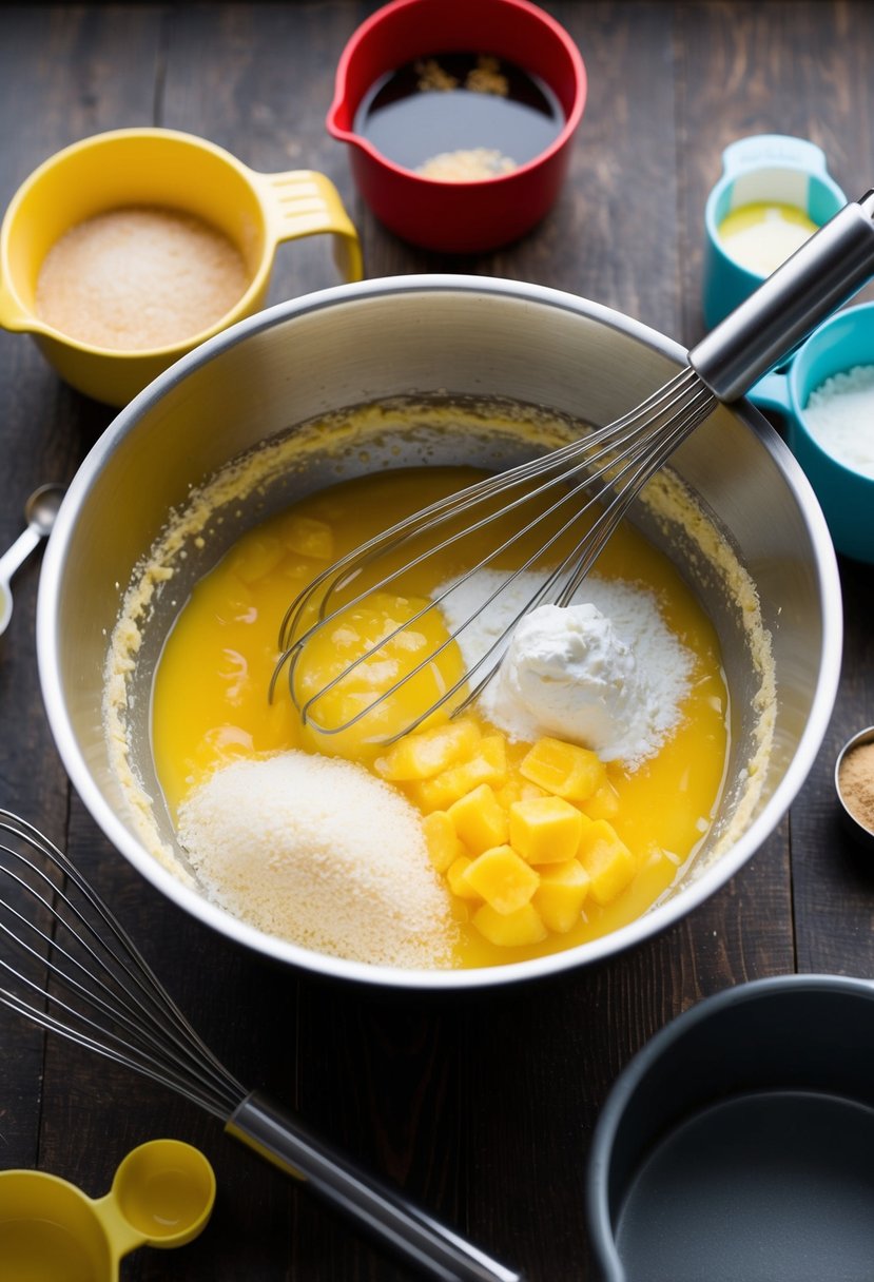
Prompt: What distance separates the whisk wire loop at (519, 487) from the camera? Measure in centimeters. No need to be exact.
Response: Around 72 centimeters.

Prompt: Say the depth of the stainless steel mixing bowl at (422, 366). Measure in centimeters. No need to be exact.
Response: Around 68 centimeters.

Prompt: the camera and the spot at (90, 968) more than 50 centimeters apart? True or false?
Response: True.

Prompt: How far apart are the stainless steel mixing bowl at (422, 366) and the whisk wire loop at (519, 487) in real space, point to point? Measure in centimeters. No need to be exact.
Response: Around 6 centimeters.

Prompt: Need depth of the white sugar pile at (319, 859) from the camera. Measure in centimeters. No need to be exact.
Response: Around 62 centimeters.

Prompt: Where along the depth axis is the spot at (682, 590), counting from the camera? Measure in centimeters. No need to be exact.
Response: Around 70 centimeters.

Prompt: Estimate depth: the spot at (437, 116). Measure in centimeters. No need to be exact.
Response: Around 75 centimeters.

Prompt: does the camera sit more than 30 centimeters from the spot at (75, 426)
True or false?
Response: True.

